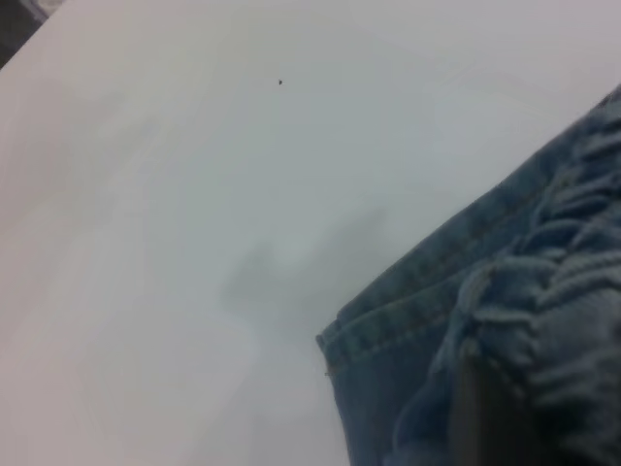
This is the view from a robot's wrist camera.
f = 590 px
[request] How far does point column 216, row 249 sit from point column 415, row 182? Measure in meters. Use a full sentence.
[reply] The Euclidean distance from point column 415, row 182 to point column 216, row 249 measures 0.120 m.
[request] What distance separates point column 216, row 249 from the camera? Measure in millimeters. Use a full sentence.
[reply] Point column 216, row 249 appears at a camera distance of 341 mm.
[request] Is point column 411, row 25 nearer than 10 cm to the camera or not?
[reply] no
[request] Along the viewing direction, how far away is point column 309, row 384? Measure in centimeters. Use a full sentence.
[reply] Point column 309, row 384 has a depth from the camera of 27.4 cm.
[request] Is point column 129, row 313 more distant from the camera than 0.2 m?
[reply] yes
